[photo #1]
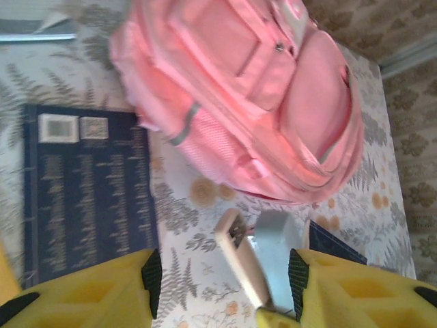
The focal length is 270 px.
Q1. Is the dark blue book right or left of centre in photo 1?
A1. left

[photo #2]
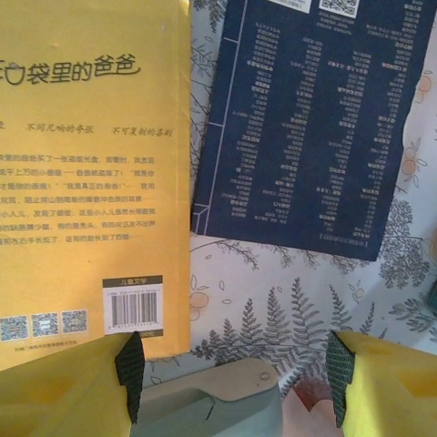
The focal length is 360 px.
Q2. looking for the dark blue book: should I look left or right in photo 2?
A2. right

